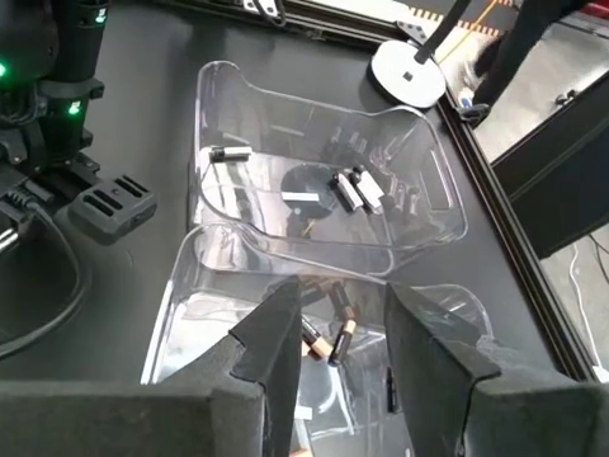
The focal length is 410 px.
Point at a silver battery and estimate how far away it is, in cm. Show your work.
Pixel: (350, 196)
Endpoints: (336, 173), (357, 208)
Span in pixels = sqrt((357 - 336)^2 + (208 - 173)^2) = 41 px
True span: about 4.8 cm
Distance from the camera = focal length * true span / span in pixels = 410 * 4.8 / 41 = 48.0 cm
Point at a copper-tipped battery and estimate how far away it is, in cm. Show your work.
Pixel: (348, 329)
Endpoints: (333, 366), (351, 320)
Span in pixels = sqrt((351 - 333)^2 + (366 - 320)^2) = 49 px
True span: about 4.5 cm
Distance from the camera = focal length * true span / span in pixels = 410 * 4.5 / 49 = 37.7 cm
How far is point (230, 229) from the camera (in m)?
0.310
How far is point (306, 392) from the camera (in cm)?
35.1
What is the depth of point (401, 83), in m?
0.641
